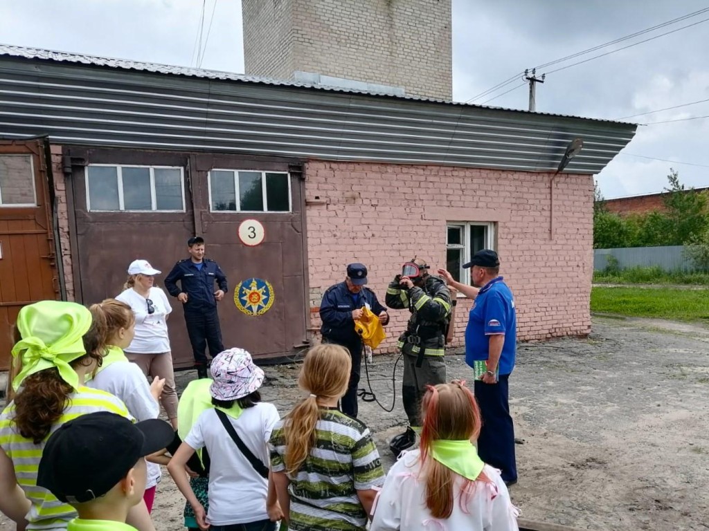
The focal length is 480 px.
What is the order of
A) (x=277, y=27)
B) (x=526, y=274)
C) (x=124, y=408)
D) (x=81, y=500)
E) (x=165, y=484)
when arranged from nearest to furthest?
(x=81, y=500) < (x=124, y=408) < (x=165, y=484) < (x=526, y=274) < (x=277, y=27)

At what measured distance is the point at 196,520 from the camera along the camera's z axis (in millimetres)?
2082

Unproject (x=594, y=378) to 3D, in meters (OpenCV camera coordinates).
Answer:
(3.39, 1.60, 6.79)

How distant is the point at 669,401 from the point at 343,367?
5428 mm

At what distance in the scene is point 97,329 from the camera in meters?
2.11

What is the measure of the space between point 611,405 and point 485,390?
2.87 m

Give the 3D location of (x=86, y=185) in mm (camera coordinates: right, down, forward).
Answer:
(-3376, -1009, 6062)

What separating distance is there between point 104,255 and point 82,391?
508 centimetres

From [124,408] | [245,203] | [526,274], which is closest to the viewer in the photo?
[124,408]

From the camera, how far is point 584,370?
723cm

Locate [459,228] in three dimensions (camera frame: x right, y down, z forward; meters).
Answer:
(1.88, -0.66, 8.62)

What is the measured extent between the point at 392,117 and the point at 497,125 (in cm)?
200

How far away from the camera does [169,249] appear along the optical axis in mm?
6523

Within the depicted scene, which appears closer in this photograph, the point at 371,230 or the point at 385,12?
the point at 371,230

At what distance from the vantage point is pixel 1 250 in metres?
5.78

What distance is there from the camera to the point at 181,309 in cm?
659

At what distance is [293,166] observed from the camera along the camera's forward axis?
7156 mm

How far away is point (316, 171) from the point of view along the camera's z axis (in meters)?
7.36

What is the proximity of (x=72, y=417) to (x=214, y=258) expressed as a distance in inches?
209

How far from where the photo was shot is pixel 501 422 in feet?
11.9

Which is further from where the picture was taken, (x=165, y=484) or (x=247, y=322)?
(x=247, y=322)

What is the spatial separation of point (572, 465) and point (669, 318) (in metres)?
11.0
